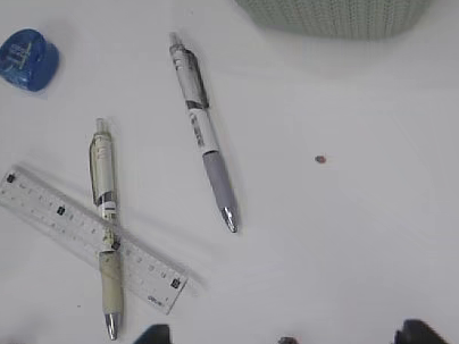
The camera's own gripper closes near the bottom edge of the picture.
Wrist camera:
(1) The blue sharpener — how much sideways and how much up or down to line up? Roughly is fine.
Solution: Left: 170 mm, up: 13 mm
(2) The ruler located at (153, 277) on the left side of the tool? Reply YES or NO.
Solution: YES
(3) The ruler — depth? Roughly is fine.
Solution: ~343 mm
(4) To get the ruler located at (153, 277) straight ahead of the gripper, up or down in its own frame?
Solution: Down
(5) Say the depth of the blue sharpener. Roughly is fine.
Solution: ~390 mm
